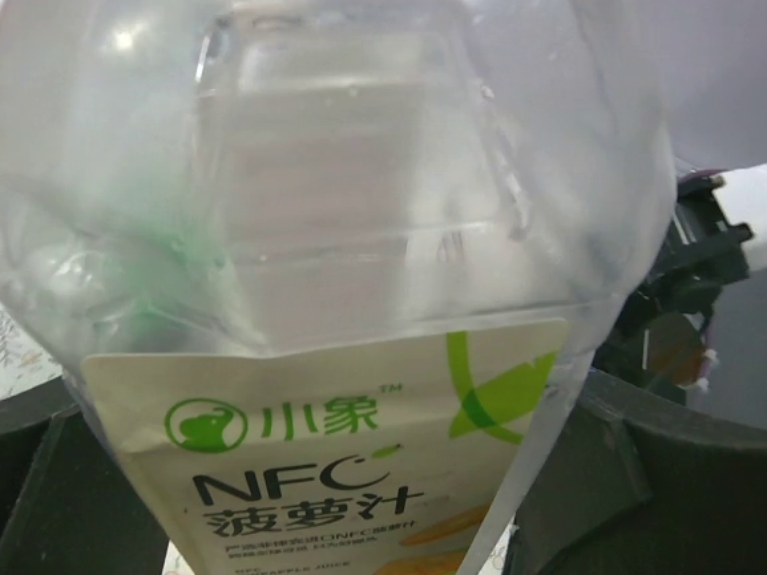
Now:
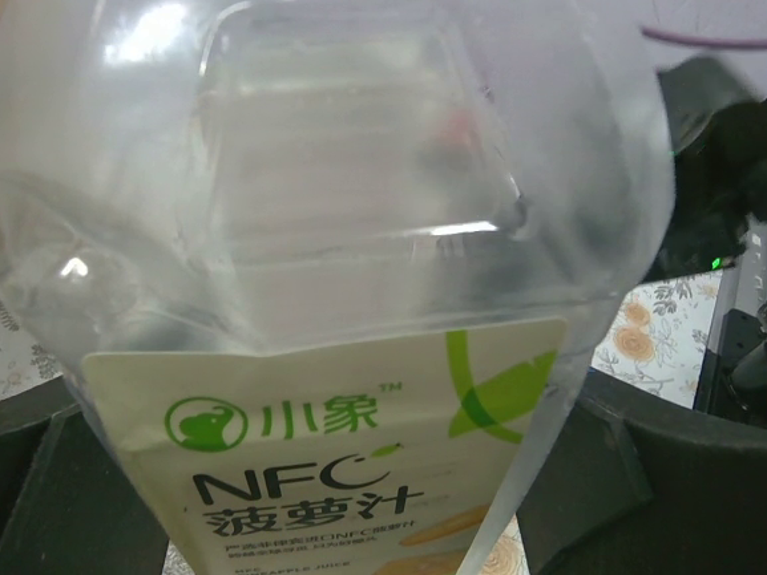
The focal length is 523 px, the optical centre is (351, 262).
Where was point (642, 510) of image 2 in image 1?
on the gripper
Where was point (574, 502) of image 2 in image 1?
on the gripper
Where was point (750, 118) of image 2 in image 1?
moved
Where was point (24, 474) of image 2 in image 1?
on the gripper
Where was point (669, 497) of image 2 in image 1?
on the gripper
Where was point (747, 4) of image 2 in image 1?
out of view
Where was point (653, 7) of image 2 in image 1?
out of view
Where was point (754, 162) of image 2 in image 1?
moved
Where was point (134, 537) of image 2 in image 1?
on the gripper
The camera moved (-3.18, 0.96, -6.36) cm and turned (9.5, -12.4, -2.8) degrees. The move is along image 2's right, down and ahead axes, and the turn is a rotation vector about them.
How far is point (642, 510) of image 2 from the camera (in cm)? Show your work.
Same point in image 1: it moves with the camera, so can't triangulate
Estimated depth ≈ 6.7 cm
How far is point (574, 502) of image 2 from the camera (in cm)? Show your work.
Same point in image 1: it moves with the camera, so can't triangulate
Estimated depth ≈ 8.8 cm
